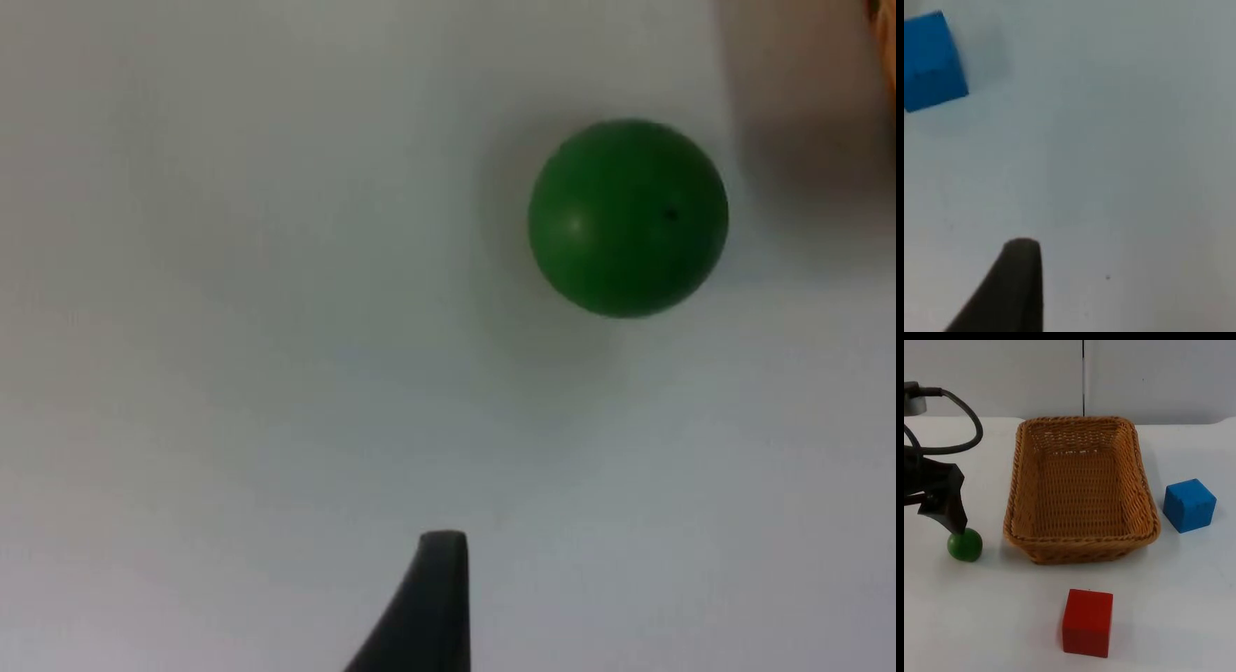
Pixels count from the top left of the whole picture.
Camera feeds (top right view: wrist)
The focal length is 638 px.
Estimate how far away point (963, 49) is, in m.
0.516
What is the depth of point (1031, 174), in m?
0.458
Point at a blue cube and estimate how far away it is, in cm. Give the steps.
Location: (922, 61)
Edge pixels: (909, 19), (934, 105)
Span in the image = √((934 - 909)² + (105 - 19)²) = 90 px
Actual span ≈ 6.6 cm
Distance = focal length × actual span / span in the image = 638 × 6.6 / 90 = 46.8 cm
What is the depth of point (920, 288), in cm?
42.3
